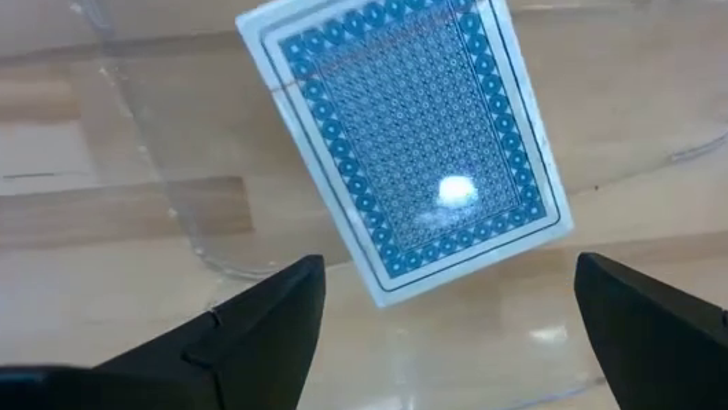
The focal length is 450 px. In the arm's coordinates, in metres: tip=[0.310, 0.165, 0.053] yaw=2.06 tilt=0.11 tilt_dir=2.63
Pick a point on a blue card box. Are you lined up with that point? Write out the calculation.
Blue card box: at (407, 123)
Where the gripper would land: (442, 237)
Error right in the picture ~ -0.009 m
Error up in the picture ~ 0.033 m
Picture right, in the arm's axes = (cos(yaw), sin(yaw)) = (cos(2.06), sin(2.06)) = (-0.470, 0.883)
Picture up, in the arm's axes = (-sin(yaw), cos(yaw)) = (-0.883, -0.470)
Move = error right * picture right + error up * picture up = -0.009 * (-0.470, 0.883) + 0.033 * (-0.883, -0.470) = (-0.025, -0.023) m
Target = tip + move = (0.310, 0.165) + (-0.025, -0.023) = (0.285, 0.142) m
Length of the move = sqrt((-0.025)**2 + (-0.023)**2) = 0.034 m
Lined up (within 0.02 m)? 0.034 >= 0.02, so no
